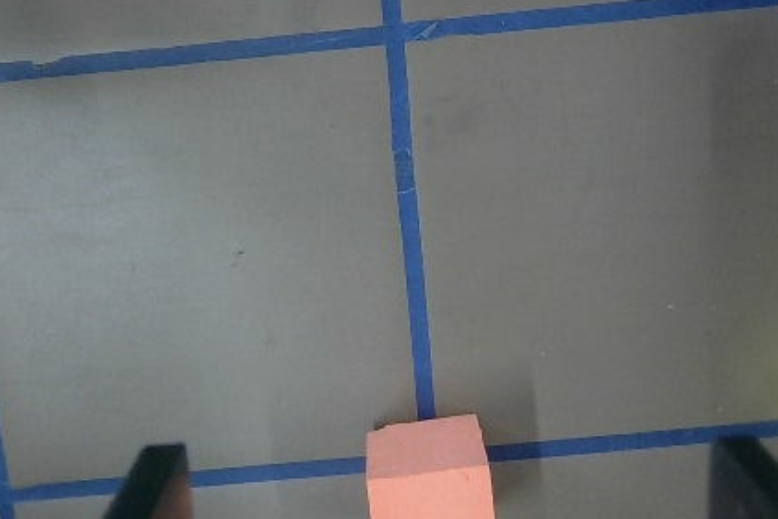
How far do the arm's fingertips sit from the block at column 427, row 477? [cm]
26.6
